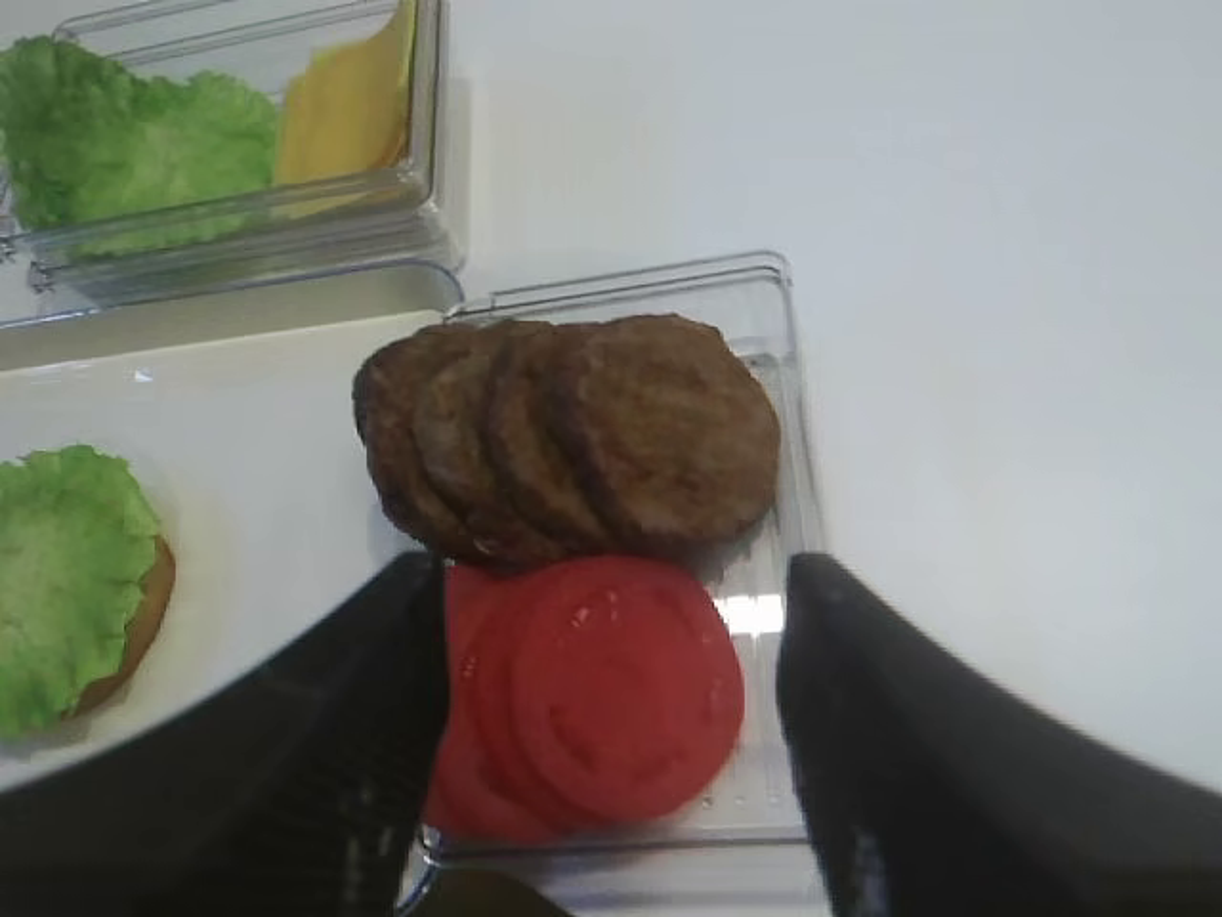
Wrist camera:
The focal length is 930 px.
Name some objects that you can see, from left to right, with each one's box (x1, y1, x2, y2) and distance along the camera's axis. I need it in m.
green lettuce leaf: [0, 445, 160, 737]; 0.378 m
clear plastic tray: [0, 0, 462, 308]; 0.385 m
green lettuce leaf: [0, 36, 279, 254]; 0.435 m
white cutting board: [0, 311, 437, 791]; 0.404 m
brown burger patty: [65, 537, 176, 716]; 0.370 m
yellow cheese slice: [277, 0, 416, 183]; 0.424 m
brown burger patty: [353, 325, 481, 560]; 0.307 m
brown burger patty: [412, 321, 565, 565]; 0.300 m
clear plastic tray: [424, 254, 821, 867]; 0.388 m
red tomato slice: [433, 565, 558, 844]; 0.273 m
red tomato slice: [472, 569, 601, 833]; 0.287 m
brown burger patty: [483, 325, 615, 554]; 0.299 m
red tomato slice: [510, 558, 745, 821]; 0.292 m
brown burger patty: [550, 315, 779, 556]; 0.321 m

